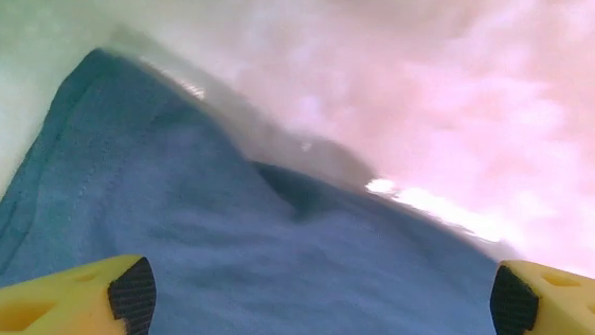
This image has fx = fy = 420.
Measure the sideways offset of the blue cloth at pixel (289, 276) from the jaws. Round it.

Left by 1 cm.

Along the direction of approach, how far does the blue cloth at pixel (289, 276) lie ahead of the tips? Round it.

4 cm.

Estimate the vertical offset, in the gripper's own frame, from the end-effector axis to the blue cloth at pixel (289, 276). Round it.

Down by 4 cm.

